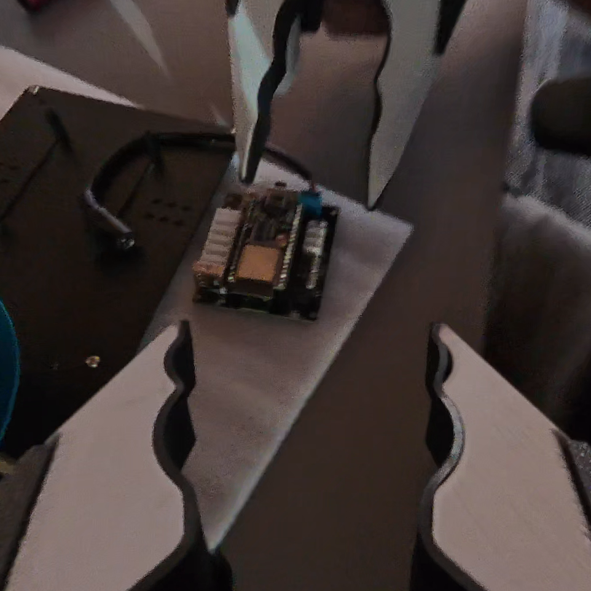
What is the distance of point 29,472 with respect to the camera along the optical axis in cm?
8.2

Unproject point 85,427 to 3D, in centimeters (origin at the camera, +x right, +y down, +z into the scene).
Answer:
(-3.9, 2.6, 9.2)

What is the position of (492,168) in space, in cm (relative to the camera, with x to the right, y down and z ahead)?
(11.3, -6.8, 29.1)

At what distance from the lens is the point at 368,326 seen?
23.4 cm

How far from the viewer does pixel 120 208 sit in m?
0.26

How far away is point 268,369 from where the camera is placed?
0.22m

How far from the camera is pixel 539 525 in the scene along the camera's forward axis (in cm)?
6.8

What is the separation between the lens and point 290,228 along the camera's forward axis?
0.24 meters

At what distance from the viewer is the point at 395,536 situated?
180 millimetres

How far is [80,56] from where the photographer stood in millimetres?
353

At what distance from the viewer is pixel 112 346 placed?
218mm

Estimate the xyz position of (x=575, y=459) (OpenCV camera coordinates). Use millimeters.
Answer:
(49, 29, 81)
